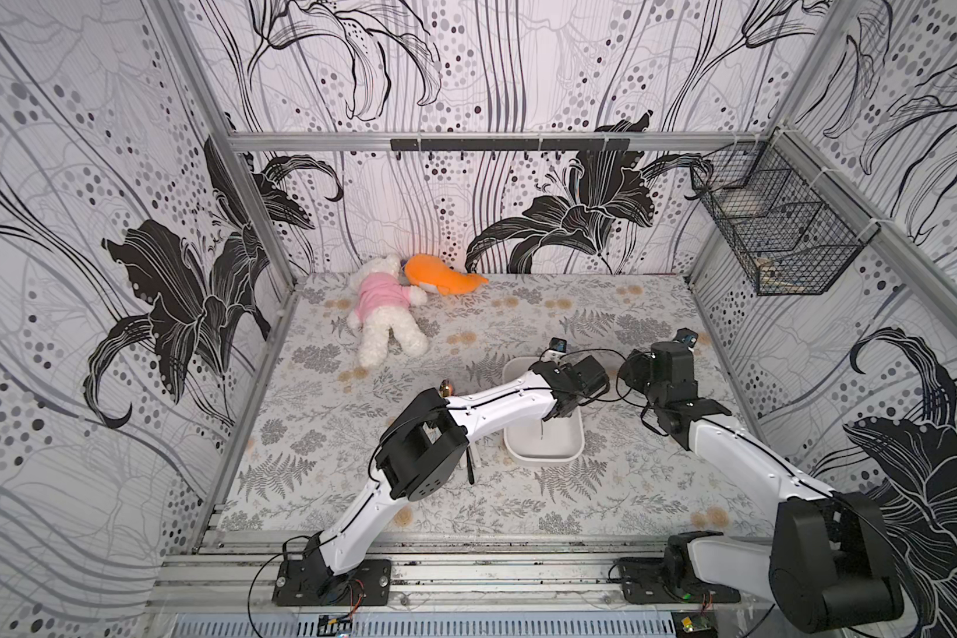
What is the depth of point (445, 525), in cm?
82.0
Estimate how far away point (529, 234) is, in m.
1.171
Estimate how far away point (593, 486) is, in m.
0.861
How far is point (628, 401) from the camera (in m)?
0.703
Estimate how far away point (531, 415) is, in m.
0.617
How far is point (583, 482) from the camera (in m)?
0.869
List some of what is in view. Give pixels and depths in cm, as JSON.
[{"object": "white plush bear pink shirt", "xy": [382, 305], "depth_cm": 104.7}, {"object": "orange plush toy", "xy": [427, 270], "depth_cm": 116.9}]
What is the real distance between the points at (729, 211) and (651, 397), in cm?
49.1
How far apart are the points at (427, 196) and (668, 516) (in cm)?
88.7
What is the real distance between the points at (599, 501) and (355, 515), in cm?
49.2
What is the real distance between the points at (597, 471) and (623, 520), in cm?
9.9
